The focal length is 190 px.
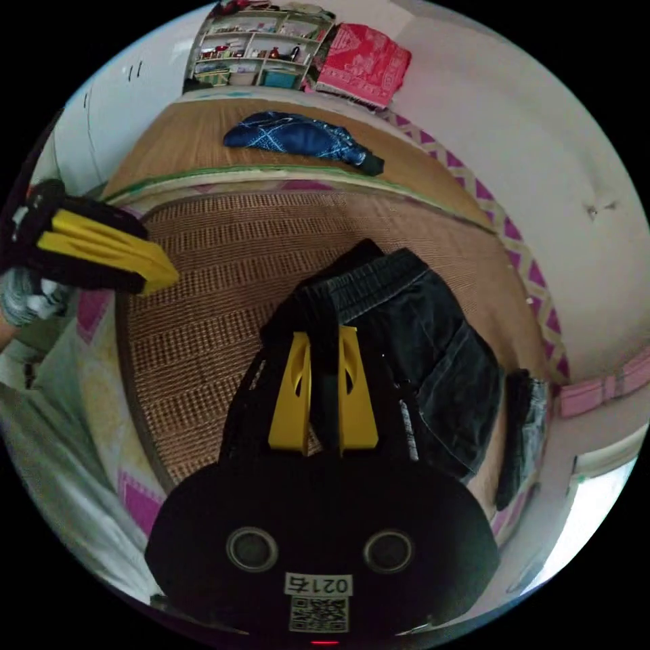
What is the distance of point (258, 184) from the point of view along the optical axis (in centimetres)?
27.1

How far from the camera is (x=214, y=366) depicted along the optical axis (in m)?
0.174

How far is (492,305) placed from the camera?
0.512 metres

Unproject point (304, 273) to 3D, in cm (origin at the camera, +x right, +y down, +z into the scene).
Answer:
(-3.1, -7.7, 25.1)

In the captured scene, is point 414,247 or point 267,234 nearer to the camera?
point 267,234

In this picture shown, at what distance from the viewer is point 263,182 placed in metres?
0.277

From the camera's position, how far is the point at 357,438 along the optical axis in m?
0.061

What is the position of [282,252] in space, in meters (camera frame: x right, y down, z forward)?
(-0.061, -0.106, 0.246)

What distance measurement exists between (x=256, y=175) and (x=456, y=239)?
639 millimetres

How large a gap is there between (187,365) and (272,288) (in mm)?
131

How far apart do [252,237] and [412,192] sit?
1.971ft

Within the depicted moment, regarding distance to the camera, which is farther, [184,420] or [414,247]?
[414,247]

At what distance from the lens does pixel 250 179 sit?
10.59 inches

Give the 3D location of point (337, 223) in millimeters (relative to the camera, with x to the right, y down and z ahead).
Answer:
(18, -188, 309)

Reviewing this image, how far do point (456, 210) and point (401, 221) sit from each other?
0.585 metres

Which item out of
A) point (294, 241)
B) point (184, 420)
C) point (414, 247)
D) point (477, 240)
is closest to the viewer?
point (184, 420)

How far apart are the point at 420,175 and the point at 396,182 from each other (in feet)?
1.235

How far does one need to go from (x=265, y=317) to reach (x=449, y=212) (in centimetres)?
86.0

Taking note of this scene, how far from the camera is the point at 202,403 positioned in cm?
15.8

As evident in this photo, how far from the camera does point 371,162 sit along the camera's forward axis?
1.271ft

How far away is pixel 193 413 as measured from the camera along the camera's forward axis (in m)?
0.151

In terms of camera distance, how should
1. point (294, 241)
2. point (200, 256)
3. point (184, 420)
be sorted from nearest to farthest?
point (184, 420) < point (200, 256) < point (294, 241)
